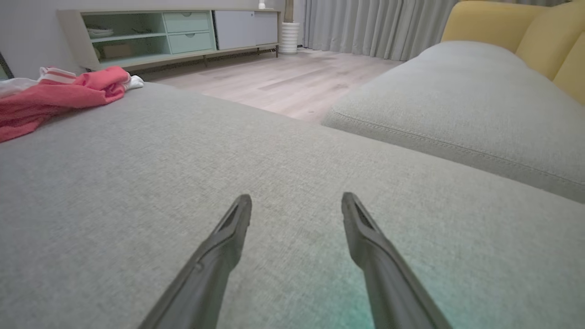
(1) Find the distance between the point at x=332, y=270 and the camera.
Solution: 0.113 meters.
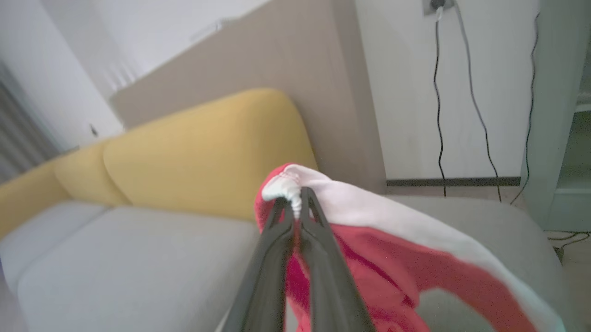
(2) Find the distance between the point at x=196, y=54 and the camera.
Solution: 0.883 meters.
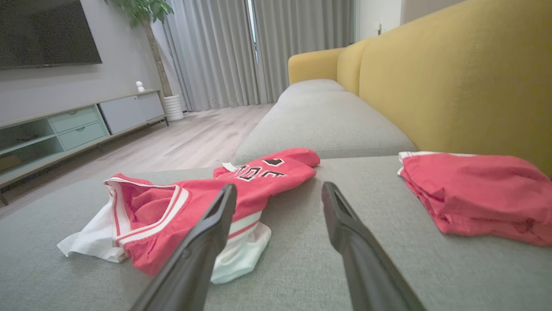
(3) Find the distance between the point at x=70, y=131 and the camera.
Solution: 1.760 meters.
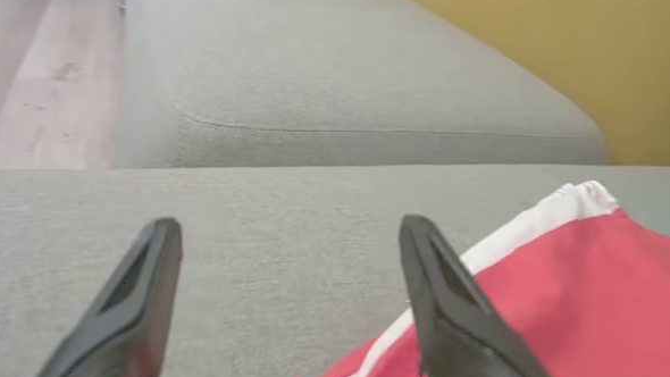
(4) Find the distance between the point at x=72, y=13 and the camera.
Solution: 1.811 meters.
